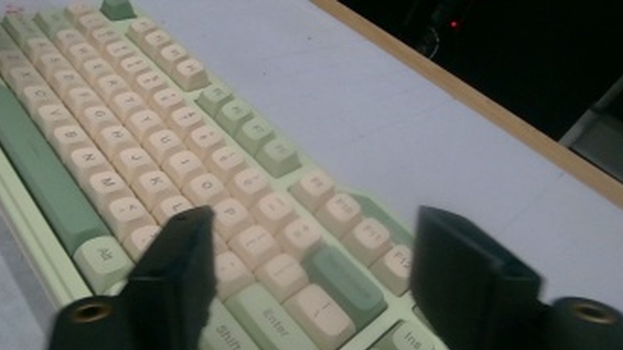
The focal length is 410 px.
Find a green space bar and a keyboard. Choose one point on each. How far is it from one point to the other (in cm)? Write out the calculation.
Green space bar: at (76, 221), depth ≈ 16.8 cm
Keyboard: at (111, 136), depth ≈ 20.3 cm
Gap across the image ≈ 4.3 cm
Depth gap = 20.3 − 16.8 = 3.5 cm
Distance = √(gap across the image² + depth gap²) = √(4.3² + 3.5²) = 5.5 cm
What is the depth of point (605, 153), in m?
1.35
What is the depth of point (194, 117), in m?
0.22
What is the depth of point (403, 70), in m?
0.42
